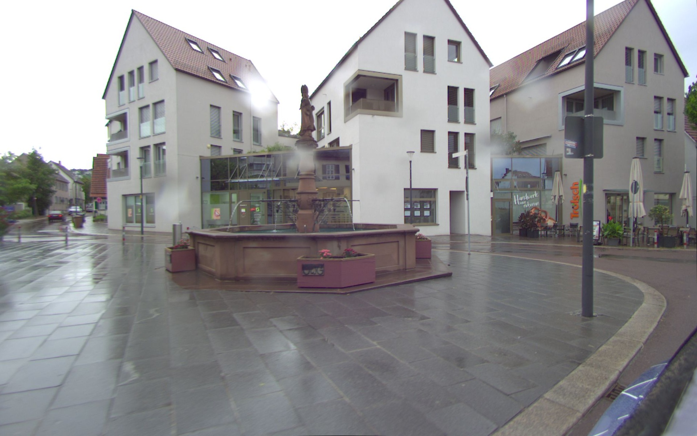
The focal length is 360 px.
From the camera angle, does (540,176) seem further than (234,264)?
Yes

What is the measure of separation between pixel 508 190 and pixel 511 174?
110 cm

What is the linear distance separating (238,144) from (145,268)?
70.4 ft

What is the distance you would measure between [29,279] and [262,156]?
58.2 ft

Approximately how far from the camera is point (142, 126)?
90.7 ft

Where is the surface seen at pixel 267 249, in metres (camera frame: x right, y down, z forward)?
(-1.56, 0.71, 7.38)

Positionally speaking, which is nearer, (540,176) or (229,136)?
(540,176)

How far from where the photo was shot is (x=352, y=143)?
2239 cm

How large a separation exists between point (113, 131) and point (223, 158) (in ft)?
63.4

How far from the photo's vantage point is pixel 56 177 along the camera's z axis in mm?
71887

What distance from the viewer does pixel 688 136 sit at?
26.3m

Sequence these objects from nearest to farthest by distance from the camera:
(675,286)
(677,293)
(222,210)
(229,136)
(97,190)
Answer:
(677,293)
(675,286)
(222,210)
(229,136)
(97,190)

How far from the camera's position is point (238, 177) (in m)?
25.0

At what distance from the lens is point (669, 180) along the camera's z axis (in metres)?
25.6

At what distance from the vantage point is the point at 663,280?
803 cm

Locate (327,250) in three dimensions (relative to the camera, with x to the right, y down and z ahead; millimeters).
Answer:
(-300, 665, 6840)

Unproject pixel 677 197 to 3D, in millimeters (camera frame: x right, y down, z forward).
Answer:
(24342, -1134, 26280)

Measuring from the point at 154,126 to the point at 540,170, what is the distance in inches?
1098

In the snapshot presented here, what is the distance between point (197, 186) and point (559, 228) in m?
24.7

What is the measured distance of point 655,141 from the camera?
25082 mm

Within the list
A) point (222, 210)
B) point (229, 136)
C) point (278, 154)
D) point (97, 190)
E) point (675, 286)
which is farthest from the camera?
point (97, 190)

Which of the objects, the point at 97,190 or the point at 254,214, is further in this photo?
the point at 97,190

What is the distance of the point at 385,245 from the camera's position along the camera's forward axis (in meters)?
8.04
